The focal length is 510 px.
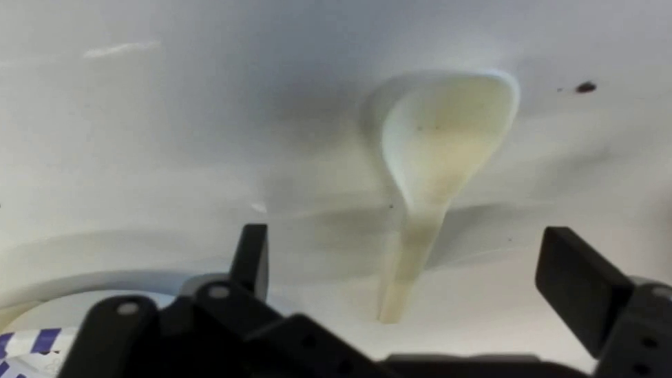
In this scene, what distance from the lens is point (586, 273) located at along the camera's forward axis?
0.450 ft

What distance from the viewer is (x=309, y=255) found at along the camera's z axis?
19.6cm

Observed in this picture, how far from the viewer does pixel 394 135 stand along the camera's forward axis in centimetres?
15.4

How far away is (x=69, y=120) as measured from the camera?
136 mm

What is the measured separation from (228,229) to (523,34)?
11.3cm

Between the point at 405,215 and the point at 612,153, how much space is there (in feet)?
0.228

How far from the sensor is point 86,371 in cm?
8.7

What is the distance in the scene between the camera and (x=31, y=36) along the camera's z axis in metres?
0.117

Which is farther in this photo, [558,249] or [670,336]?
[558,249]

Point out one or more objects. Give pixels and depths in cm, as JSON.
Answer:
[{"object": "table", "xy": [173, 116], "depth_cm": 13.9}]

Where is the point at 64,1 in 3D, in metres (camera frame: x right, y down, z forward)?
(-0.062, -0.043, 0.112)

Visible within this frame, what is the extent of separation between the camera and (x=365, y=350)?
0.868 feet

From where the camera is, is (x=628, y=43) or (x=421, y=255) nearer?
(x=628, y=43)

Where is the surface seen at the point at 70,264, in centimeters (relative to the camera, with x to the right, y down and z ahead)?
(-10.0, 2.8, 18.4)

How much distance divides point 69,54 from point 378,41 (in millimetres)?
77

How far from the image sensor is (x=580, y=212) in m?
0.193

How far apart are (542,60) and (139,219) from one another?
13.4 centimetres

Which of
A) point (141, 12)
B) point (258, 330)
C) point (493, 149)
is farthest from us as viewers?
point (493, 149)
